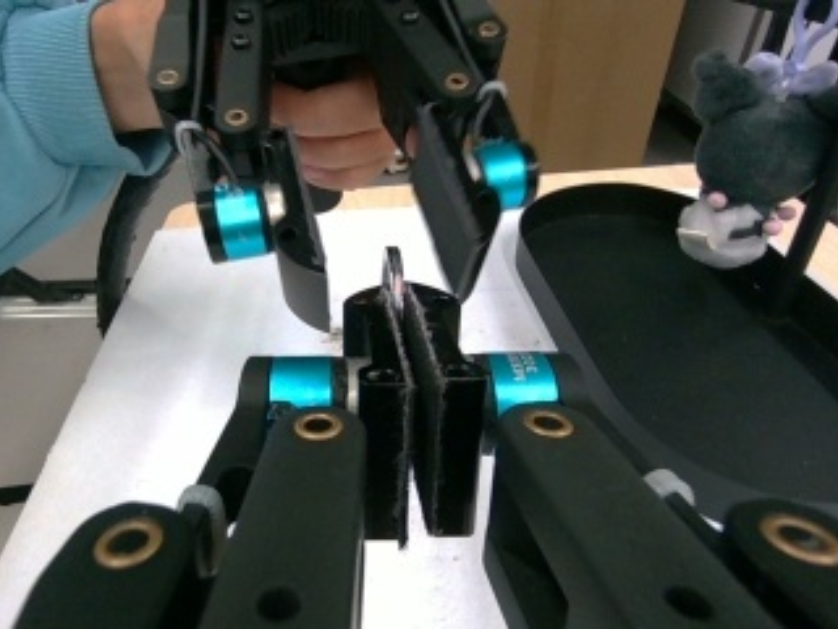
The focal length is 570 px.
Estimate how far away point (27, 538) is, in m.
0.285
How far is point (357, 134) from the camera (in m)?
0.202
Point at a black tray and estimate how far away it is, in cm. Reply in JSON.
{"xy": [745, 397], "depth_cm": 31.4}
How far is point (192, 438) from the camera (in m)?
0.328
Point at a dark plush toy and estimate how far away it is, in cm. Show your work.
Position in the image: (768, 108)
Endpoints: (756, 256), (775, 58)
Span in pixels = sqrt((775 - 756)**2 + (256 - 58)**2) = 199 px
Physical span ~ 11.1 cm
Depth = focal length * physical span / span in pixels = 570 * 11.1 / 199 = 31.8 cm
